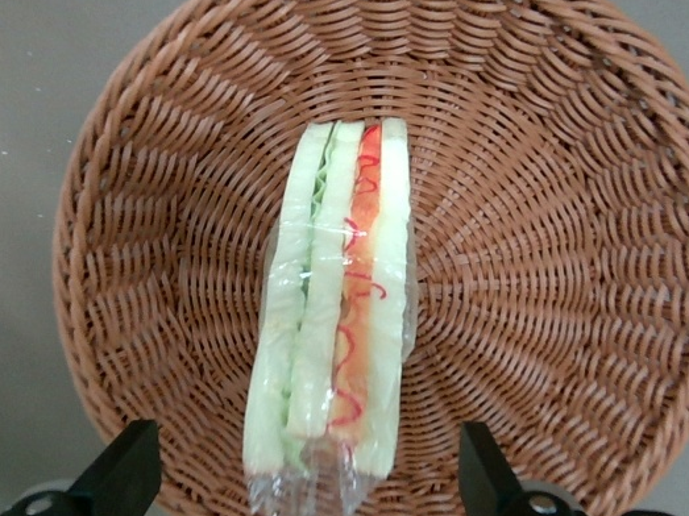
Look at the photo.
**Please verify whether the lens is less than 0.57 m from the round reddish-brown woven wicker basket located at (x=544, y=180). (Y/N)**
Y.

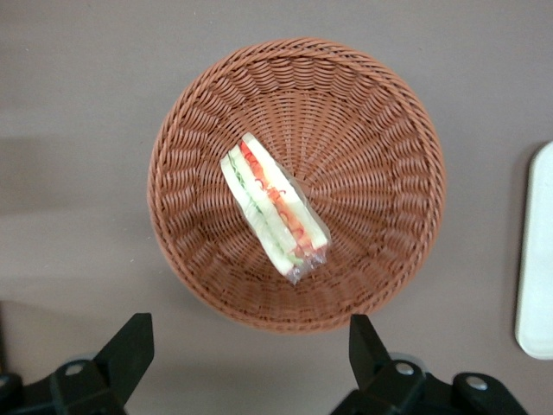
**Please verify whether the lens is less than 0.22 m from pixel (x=233, y=164). (Y/N)**
N.

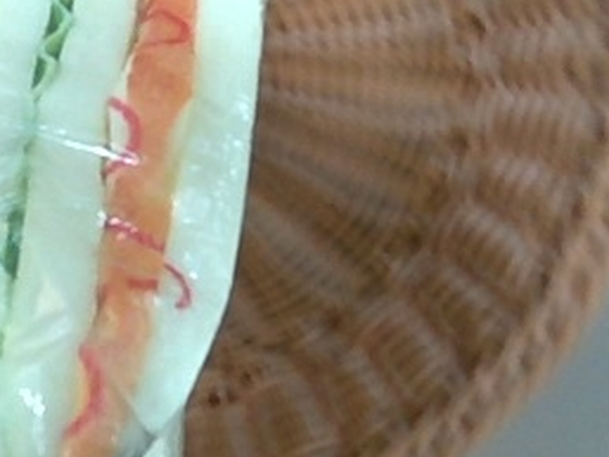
**Please verify whether the lens is less than 0.18 m from pixel (x=586, y=240). (Y/N)**
N.

